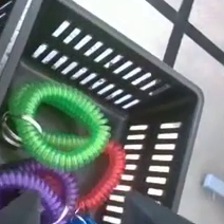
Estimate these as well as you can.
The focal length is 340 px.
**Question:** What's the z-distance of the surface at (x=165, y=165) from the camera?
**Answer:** 20.5cm

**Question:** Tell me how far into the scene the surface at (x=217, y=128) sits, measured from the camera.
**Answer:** 176.1cm

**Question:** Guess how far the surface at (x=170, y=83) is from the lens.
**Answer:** 20.4cm

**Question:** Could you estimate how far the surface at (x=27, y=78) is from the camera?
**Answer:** 20.1cm

